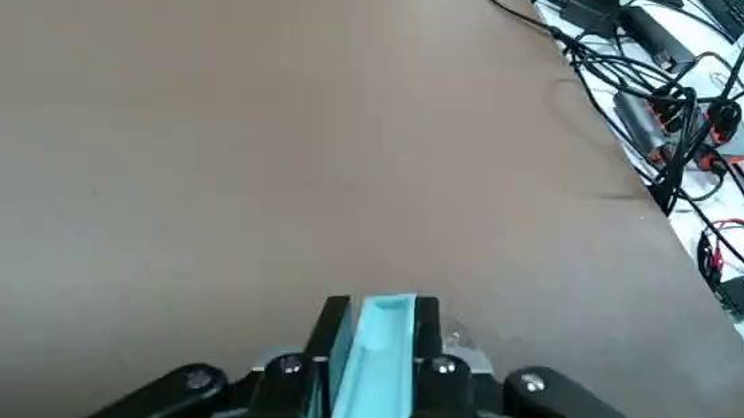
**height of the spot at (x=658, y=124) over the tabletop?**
2.4 centimeters

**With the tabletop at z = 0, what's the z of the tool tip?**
17.6 centimeters

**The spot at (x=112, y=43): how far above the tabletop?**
0.0 centimeters

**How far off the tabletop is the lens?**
31.9 centimeters

